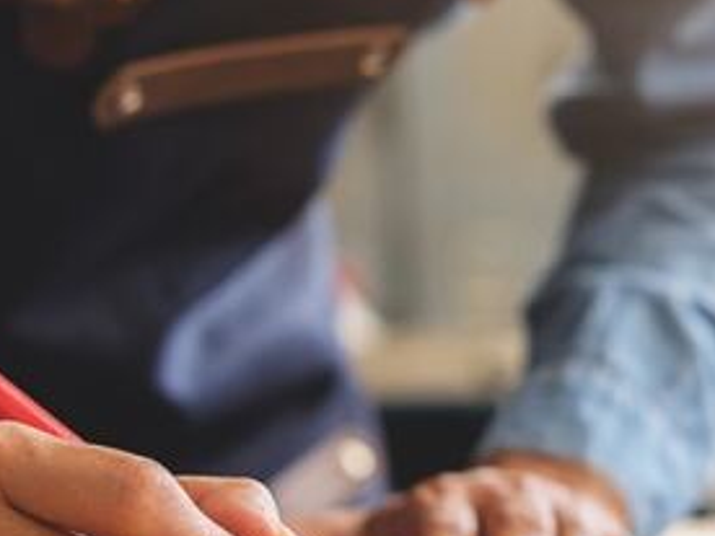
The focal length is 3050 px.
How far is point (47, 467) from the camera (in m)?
1.010
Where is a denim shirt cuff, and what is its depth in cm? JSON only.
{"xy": [604, 436], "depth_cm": 134.3}
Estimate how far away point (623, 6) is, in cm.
150.5
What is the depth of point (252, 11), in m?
1.340
